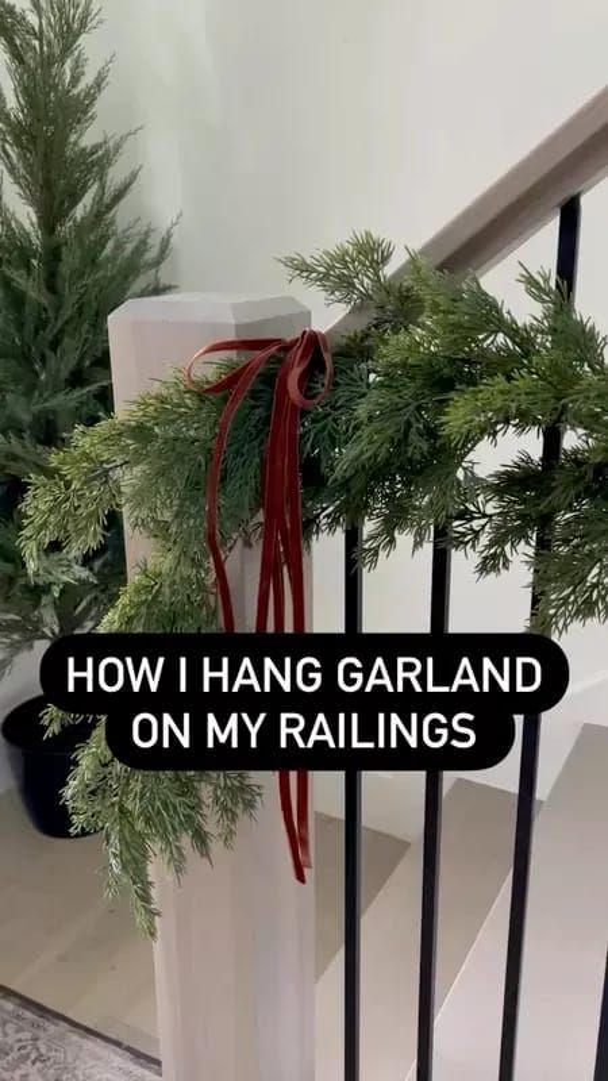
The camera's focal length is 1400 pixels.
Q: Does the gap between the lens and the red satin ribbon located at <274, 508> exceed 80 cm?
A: yes
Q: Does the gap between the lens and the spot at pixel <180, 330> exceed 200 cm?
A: no
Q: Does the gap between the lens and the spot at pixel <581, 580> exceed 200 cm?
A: no
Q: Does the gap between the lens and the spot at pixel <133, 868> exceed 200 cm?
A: no
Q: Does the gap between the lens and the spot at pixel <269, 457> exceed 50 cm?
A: yes
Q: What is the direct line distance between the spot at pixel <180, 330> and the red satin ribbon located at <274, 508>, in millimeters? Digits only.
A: 191
